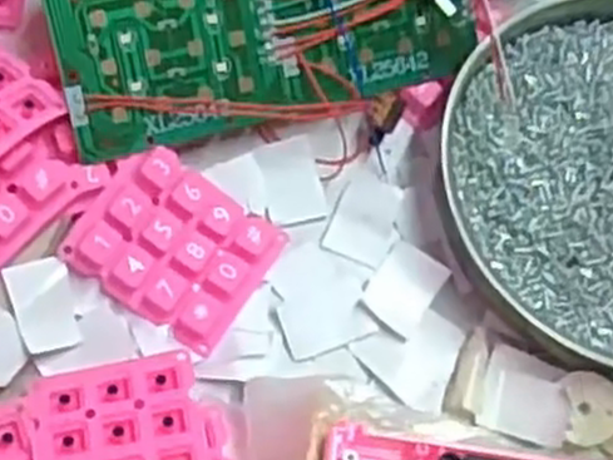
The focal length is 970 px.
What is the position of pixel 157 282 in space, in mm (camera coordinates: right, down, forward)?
(-48, 17, 307)

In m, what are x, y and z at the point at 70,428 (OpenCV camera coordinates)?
(-0.070, 0.059, 0.282)

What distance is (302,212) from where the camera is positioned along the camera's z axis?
0.332 m

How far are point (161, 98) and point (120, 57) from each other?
0.018 metres

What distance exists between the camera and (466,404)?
0.312m

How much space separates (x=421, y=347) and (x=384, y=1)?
0.117m

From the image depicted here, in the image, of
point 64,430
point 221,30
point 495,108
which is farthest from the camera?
point 495,108

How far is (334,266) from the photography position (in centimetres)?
32.6

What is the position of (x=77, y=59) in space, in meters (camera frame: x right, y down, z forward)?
(-0.071, -0.053, 0.300)

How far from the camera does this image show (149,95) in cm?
31.1

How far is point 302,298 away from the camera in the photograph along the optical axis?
320 millimetres

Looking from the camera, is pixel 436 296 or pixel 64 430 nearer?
pixel 64 430

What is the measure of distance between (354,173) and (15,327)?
0.412 ft

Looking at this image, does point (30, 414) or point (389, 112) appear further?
point (389, 112)

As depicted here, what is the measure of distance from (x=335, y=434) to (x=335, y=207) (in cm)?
9.1

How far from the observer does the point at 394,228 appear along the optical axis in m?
0.331

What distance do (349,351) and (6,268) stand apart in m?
0.113

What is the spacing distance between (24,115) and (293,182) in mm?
93

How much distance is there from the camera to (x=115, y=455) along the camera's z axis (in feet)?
0.910

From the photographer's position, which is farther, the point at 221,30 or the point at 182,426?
the point at 221,30

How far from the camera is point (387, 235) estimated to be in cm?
33.1

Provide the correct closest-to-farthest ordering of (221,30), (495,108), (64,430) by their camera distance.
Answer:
(64,430) < (221,30) < (495,108)

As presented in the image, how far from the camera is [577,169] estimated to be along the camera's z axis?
1.141 ft
